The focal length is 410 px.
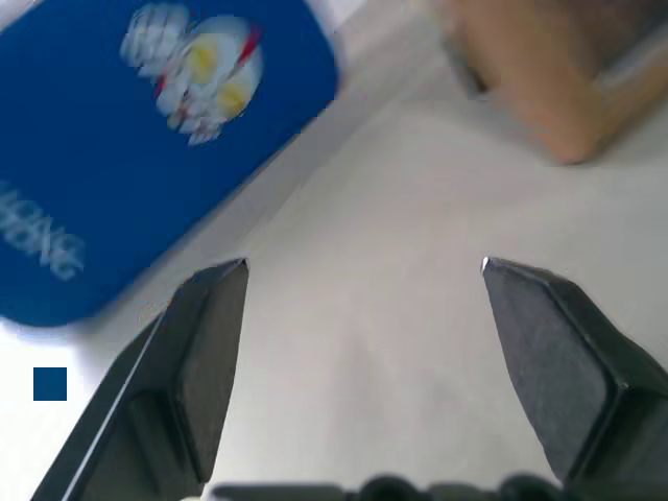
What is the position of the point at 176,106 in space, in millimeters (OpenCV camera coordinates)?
(-113, -104, 294)

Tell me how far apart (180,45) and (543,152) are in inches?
9.70

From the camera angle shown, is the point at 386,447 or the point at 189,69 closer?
the point at 386,447

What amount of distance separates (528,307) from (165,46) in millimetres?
293

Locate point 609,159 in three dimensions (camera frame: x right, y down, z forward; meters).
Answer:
(0.102, -0.035, 0.151)

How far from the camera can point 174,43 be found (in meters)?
0.281

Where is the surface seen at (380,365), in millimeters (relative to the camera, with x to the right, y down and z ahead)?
(16, 40, 147)

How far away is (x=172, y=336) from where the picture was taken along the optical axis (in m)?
0.066

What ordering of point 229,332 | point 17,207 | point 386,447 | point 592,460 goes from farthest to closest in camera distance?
point 17,207, point 386,447, point 229,332, point 592,460

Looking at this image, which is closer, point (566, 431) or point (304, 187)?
point (566, 431)

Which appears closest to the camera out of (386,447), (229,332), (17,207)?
(229,332)

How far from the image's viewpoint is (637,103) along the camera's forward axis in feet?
0.511

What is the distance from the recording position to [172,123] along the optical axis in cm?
29.4

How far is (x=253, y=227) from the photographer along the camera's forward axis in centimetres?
29.5

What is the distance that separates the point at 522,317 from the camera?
0.086 m

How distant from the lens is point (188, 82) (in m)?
0.293

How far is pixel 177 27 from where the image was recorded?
279mm

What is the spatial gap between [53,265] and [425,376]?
0.261 meters

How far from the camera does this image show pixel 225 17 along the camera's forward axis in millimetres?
290

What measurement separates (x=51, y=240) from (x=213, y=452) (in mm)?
259

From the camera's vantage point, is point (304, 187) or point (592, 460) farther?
point (304, 187)
